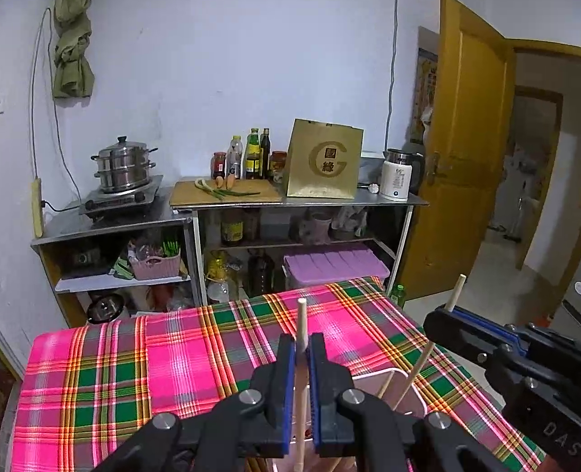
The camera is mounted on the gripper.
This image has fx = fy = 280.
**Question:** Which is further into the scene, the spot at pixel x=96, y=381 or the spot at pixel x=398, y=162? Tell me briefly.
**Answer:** The spot at pixel x=398, y=162 is the more distant one.

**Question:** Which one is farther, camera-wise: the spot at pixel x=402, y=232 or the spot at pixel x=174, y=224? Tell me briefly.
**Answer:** I think the spot at pixel x=402, y=232.

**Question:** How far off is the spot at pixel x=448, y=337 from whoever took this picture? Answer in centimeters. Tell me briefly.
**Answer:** The spot at pixel x=448, y=337 sits about 11.9 cm away.

